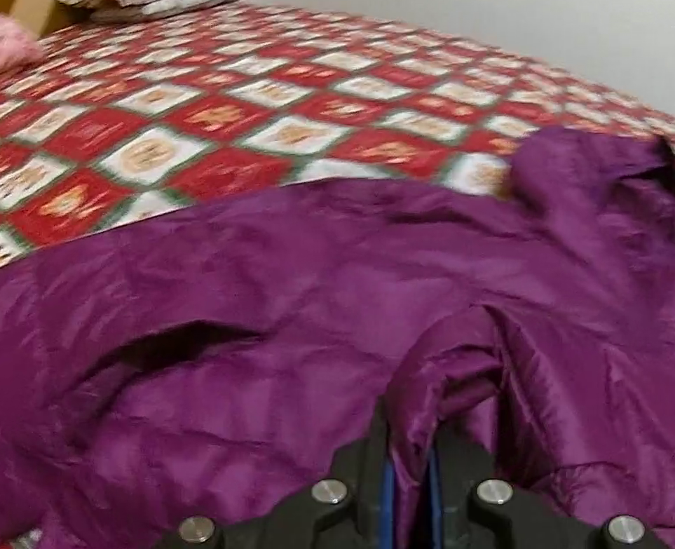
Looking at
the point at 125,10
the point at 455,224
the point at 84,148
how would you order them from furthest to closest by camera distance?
1. the point at 125,10
2. the point at 84,148
3. the point at 455,224

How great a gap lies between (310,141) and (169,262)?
0.22 m

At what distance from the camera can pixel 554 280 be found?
0.21 m

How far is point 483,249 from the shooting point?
22.7 centimetres

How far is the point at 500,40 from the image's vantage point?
1623 mm

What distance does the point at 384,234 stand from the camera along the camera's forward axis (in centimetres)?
23.7

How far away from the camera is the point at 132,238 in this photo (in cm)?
22.6

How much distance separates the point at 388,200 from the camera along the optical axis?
10.54 inches

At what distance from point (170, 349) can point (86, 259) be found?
9.7 cm

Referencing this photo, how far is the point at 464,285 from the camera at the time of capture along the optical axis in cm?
20.3

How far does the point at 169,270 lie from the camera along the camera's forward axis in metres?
0.20

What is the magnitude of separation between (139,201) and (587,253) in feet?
1.02

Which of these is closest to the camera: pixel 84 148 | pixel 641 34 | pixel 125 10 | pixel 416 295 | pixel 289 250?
pixel 416 295

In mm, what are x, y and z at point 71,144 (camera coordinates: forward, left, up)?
(364, 275, 133)

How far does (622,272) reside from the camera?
0.739 ft

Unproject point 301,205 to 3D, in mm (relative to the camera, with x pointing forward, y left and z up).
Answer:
(261, 22, 42)

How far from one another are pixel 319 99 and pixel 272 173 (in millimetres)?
197

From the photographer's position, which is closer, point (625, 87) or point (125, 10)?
point (125, 10)

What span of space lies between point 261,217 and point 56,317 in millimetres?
126

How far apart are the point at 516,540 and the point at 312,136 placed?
38.0 cm

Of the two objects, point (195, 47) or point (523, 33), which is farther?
point (523, 33)

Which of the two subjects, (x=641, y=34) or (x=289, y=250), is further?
(x=641, y=34)

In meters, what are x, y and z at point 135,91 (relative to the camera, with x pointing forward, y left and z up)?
(0.462, 0.259, 0.227)
